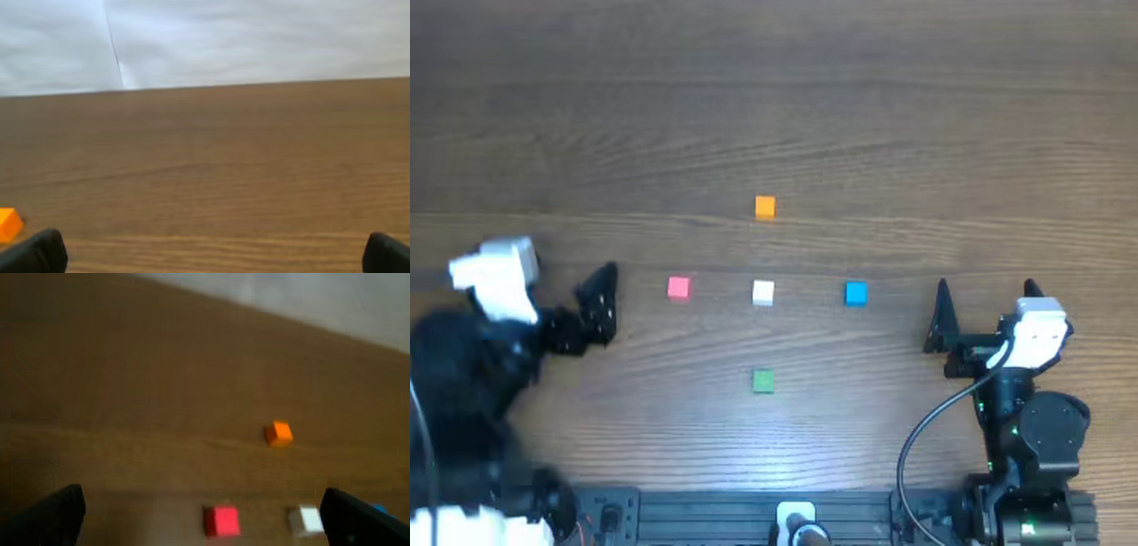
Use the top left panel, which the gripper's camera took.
1. I want to know how far the orange cube located at 1,223 is from the camera.
The camera is 32.3 centimeters from the orange cube located at 1,223.
2. Would you need to slide right to line up with the orange cube located at 1,223?
no
